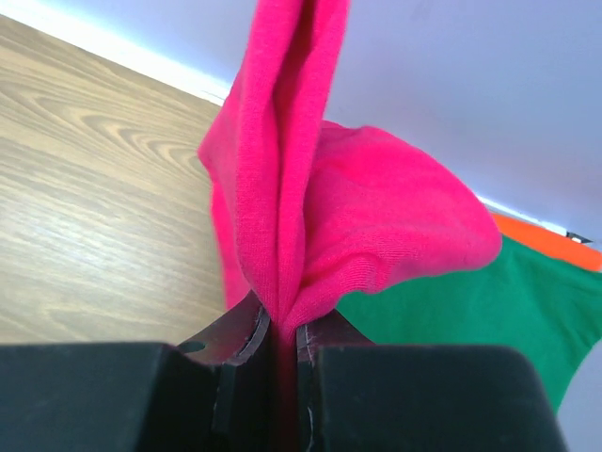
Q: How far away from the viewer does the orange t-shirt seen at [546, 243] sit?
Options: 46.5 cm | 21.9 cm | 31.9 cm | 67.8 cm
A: 31.9 cm
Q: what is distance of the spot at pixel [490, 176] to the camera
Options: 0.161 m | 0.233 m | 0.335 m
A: 0.335 m
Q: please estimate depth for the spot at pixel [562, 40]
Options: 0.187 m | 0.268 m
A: 0.187 m
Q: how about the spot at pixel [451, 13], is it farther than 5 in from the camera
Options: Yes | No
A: Yes
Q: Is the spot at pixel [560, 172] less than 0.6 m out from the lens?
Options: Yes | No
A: Yes
